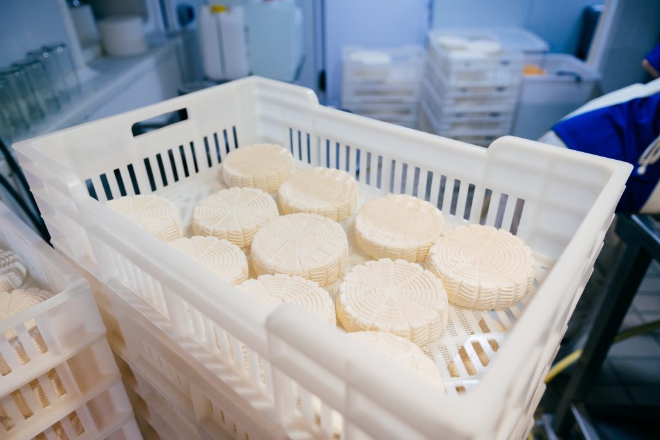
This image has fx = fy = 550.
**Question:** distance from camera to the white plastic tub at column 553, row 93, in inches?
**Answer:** 95.6 in

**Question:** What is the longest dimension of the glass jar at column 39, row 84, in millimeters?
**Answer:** 195 mm

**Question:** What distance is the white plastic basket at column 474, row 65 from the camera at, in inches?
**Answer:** 90.7 in

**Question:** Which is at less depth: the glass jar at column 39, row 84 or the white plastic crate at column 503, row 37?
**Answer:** the glass jar

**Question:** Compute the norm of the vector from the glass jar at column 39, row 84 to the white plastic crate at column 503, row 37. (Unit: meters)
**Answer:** 2.134 m

